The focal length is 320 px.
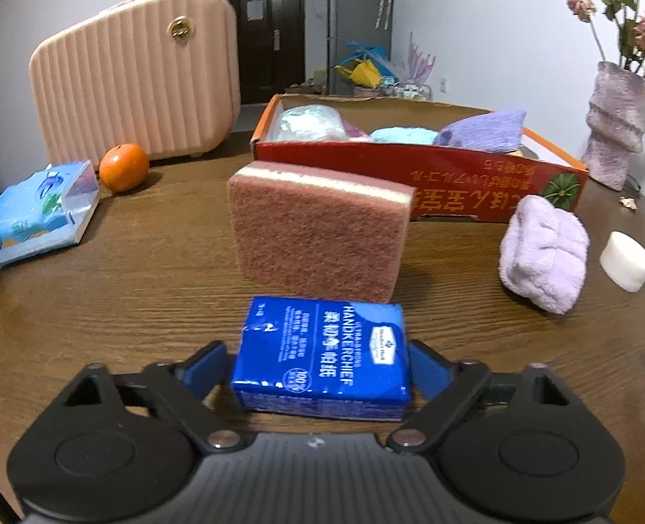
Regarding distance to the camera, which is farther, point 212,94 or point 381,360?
point 212,94

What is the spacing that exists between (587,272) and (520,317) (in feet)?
0.39

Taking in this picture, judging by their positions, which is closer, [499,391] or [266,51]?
[499,391]

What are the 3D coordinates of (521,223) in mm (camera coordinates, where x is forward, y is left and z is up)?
(190, -139, 27)

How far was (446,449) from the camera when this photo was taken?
2.12 inches

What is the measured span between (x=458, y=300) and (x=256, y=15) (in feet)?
15.44

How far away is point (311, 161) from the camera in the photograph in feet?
0.72

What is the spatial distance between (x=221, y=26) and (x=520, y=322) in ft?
1.38

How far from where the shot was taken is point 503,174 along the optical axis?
0.23m

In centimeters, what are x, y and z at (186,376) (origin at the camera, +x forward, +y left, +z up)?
(10.0, 4.8, -4.0)

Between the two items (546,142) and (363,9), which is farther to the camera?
(363,9)

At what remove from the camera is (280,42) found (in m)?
3.60

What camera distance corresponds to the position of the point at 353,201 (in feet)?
0.48

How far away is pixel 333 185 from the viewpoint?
6.11 inches

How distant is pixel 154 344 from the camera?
0.16 meters

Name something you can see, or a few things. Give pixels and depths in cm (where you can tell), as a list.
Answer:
- pink sponge [319,235]: 16.3 cm
- white foam disc [625,260]
- red cardboard box [446,175]: 23.1 cm
- rolled lilac towel [544,256]: 16.2 cm
- light blue tissue packet [35,213]
- pink suitcase [136,73]: 28.6 cm

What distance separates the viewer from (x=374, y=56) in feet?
6.54

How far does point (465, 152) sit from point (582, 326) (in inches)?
6.24
